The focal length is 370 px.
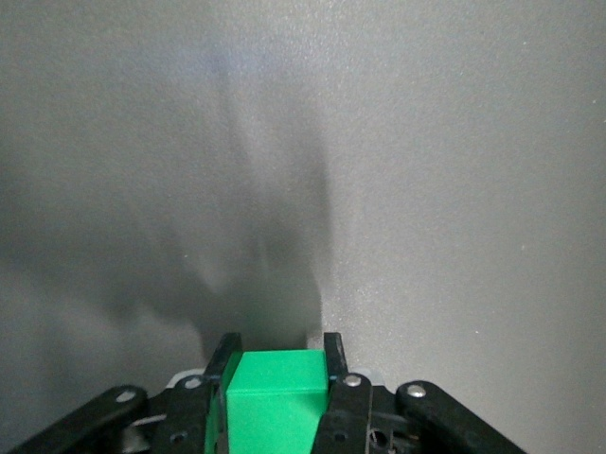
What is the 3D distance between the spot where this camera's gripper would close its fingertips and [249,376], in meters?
0.03

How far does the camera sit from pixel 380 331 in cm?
17.6

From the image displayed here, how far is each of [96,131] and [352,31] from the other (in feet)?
0.35

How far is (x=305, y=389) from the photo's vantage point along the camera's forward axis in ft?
0.42

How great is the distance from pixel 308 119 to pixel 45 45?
9.7 cm

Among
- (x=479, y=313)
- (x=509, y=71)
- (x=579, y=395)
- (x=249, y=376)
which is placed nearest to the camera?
(x=249, y=376)

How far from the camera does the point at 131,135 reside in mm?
140

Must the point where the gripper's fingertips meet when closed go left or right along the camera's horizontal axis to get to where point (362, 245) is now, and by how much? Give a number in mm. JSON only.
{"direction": "right", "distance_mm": 35}

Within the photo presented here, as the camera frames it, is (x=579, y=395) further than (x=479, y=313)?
Yes

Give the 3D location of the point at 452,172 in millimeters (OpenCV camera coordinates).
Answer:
(65, -26, 163)

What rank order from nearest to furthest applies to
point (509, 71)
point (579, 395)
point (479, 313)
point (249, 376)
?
point (249, 376), point (509, 71), point (479, 313), point (579, 395)

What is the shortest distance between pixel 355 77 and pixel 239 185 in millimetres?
64

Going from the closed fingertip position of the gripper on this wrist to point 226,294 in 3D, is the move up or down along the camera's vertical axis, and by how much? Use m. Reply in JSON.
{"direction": "up", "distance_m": 0.034}

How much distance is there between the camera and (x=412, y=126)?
0.509 ft

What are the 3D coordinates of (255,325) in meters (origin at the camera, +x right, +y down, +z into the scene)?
(-0.023, 0.043, 0.166)

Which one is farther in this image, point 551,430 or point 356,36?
point 551,430

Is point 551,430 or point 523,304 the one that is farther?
point 551,430

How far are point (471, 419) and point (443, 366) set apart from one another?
0.312 feet

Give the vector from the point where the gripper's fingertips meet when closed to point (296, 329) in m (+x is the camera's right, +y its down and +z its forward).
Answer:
(0.006, -0.017, 0.005)

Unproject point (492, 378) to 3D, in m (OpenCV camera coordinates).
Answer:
(0.099, 0.078, 0.192)

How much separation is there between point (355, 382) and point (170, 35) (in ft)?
0.45

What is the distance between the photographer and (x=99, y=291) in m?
0.15

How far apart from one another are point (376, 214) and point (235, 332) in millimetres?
83

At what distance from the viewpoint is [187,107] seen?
0.14 meters

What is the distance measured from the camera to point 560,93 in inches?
6.35

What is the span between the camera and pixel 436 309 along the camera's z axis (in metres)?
0.18

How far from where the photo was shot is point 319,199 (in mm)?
157
